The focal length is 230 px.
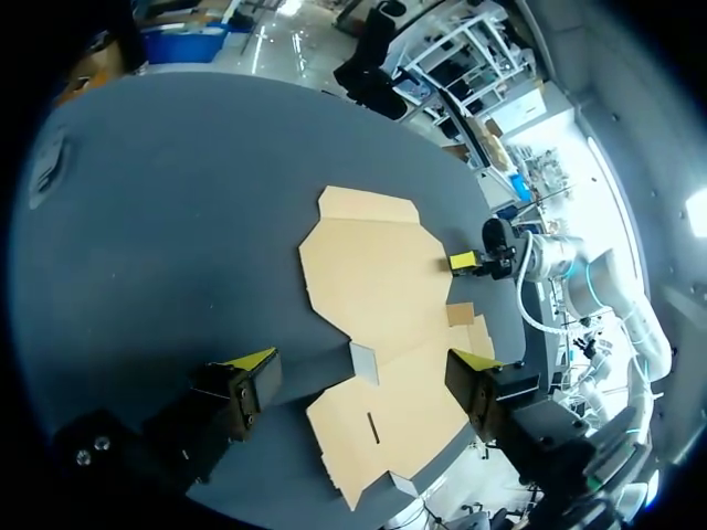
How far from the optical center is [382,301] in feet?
0.918

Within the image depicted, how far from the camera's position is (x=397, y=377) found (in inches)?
10.29

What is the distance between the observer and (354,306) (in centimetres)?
25.2

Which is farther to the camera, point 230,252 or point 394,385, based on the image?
point 394,385

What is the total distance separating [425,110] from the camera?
2.824 m

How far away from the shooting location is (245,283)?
18.8 cm

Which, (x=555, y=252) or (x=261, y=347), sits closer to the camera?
(x=261, y=347)

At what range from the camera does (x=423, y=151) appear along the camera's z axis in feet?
1.634

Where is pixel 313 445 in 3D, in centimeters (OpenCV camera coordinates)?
(-4.9, 16.7, 17.5)

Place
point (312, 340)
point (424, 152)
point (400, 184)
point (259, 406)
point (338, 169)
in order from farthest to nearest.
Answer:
point (424, 152), point (400, 184), point (338, 169), point (312, 340), point (259, 406)

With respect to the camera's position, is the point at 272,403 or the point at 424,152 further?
the point at 424,152

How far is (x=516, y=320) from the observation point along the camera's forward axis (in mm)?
596

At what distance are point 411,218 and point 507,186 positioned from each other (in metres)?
1.547

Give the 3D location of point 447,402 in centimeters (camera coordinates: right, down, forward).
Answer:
(13.2, 20.3, 30.7)

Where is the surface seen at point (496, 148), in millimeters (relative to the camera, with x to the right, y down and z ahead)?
(870, -817, 1181)

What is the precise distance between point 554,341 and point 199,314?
1.729 meters

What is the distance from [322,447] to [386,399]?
0.096 meters

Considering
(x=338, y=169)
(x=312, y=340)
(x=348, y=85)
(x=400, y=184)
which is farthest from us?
(x=348, y=85)

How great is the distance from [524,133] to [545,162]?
770 millimetres

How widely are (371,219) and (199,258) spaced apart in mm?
219

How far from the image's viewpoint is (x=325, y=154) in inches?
11.51

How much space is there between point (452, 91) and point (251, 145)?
3411 millimetres

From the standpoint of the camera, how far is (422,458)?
0.805ft
